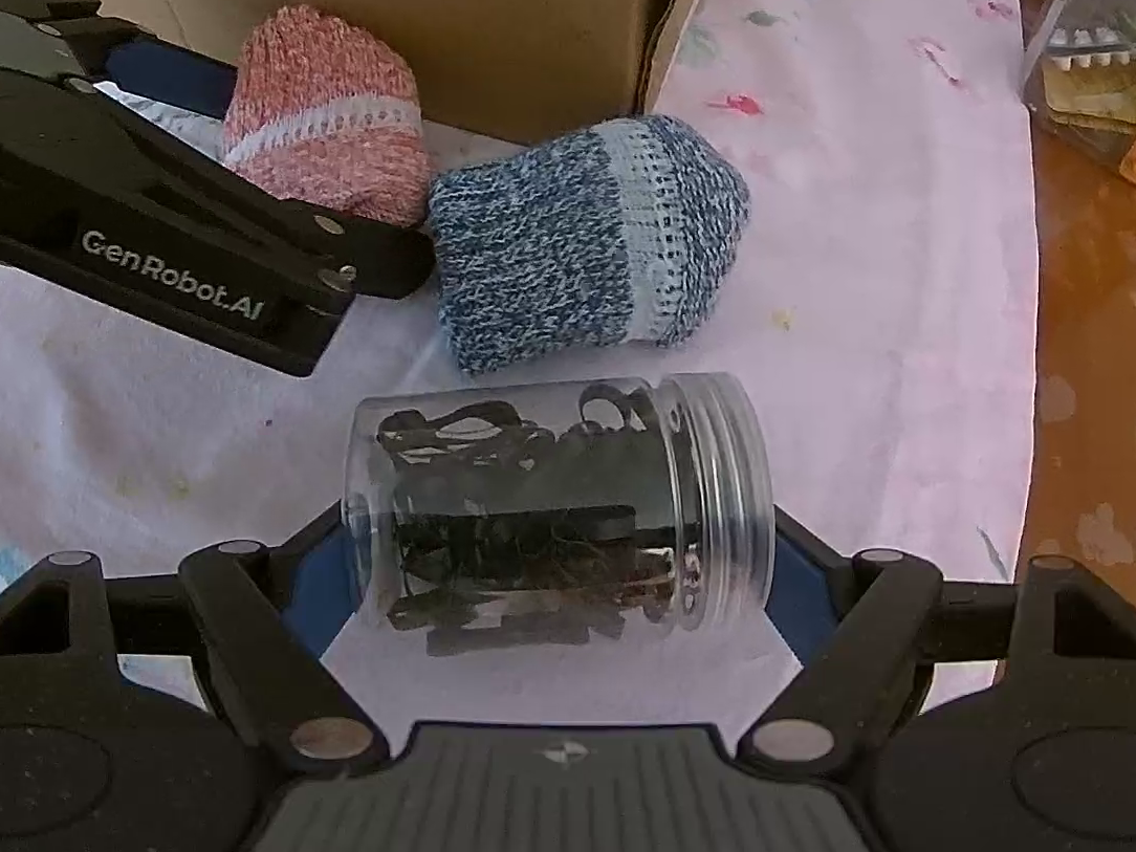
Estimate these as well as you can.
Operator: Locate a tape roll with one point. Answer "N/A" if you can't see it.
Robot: N/A
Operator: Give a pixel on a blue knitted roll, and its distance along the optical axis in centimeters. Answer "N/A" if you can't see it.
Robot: (591, 241), 17.3cm
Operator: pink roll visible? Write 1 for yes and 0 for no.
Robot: 1
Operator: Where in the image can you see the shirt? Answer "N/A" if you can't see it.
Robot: N/A
